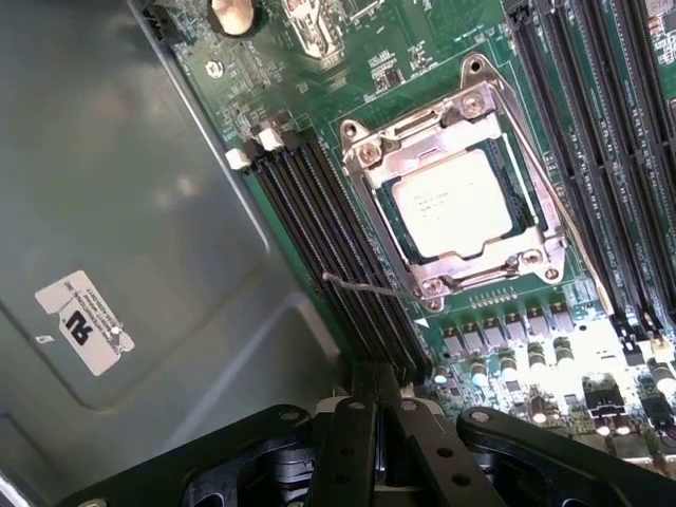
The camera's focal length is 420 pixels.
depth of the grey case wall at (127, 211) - 15 centimeters
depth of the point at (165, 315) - 15 centimeters
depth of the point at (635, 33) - 14 centimeters
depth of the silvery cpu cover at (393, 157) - 18 centimeters
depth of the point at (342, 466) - 8 centimeters
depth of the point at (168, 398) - 14 centimeters
